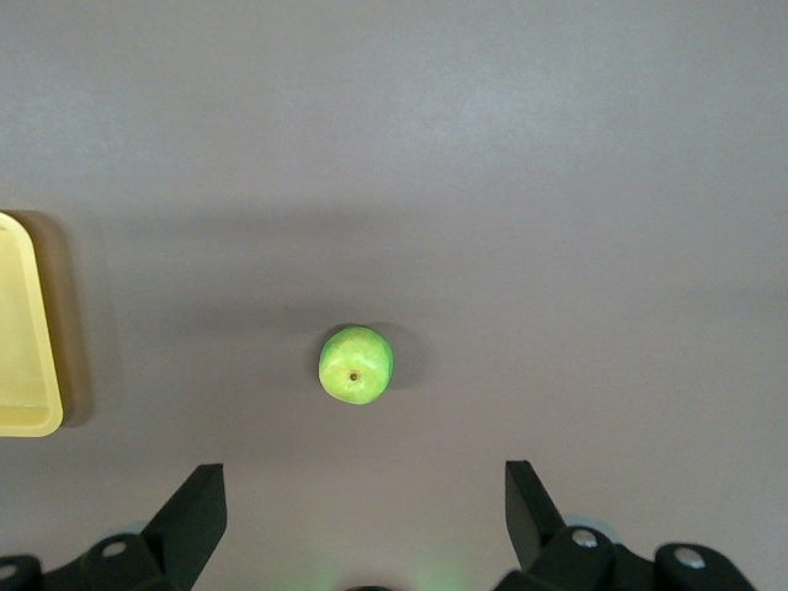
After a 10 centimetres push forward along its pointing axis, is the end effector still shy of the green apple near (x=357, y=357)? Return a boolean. true
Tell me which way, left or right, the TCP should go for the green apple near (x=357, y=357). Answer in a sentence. Measured against the claw, the green apple near (x=357, y=357) lies left.
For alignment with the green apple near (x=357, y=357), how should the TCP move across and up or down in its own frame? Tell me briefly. The gripper should go 2.6 centimetres left and 3.9 centimetres down.
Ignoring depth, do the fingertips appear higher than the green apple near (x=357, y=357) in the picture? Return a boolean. False.
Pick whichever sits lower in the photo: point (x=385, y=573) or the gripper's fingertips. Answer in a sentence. Point (x=385, y=573) is lower in the photo.
